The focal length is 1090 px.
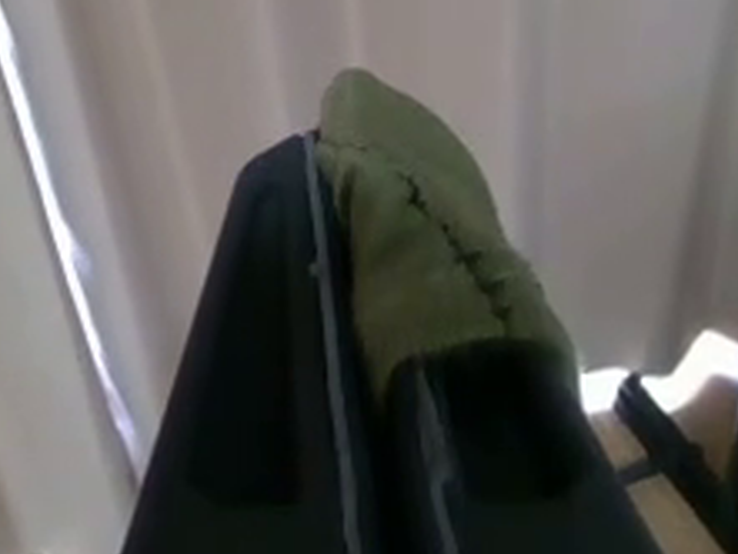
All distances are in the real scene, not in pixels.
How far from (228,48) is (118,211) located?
17.3 cm

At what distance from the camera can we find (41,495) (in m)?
1.10

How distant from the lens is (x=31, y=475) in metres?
1.07

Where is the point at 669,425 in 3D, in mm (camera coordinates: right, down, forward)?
(338, 168, 1280)

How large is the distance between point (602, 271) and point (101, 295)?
54.4cm

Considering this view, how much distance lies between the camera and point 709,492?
47.94 inches

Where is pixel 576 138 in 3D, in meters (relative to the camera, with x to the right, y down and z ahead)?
(0.195, -0.134, 1.054)

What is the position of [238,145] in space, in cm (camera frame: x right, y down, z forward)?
(-11.4, -11.4, 91.8)

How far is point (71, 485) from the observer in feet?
3.57

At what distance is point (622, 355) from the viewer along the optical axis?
51.02 inches

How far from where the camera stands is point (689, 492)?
1.23 m

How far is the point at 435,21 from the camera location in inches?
35.55

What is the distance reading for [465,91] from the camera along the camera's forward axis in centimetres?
95.3

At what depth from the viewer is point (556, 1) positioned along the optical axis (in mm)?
940

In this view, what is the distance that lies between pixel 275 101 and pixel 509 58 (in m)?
0.21
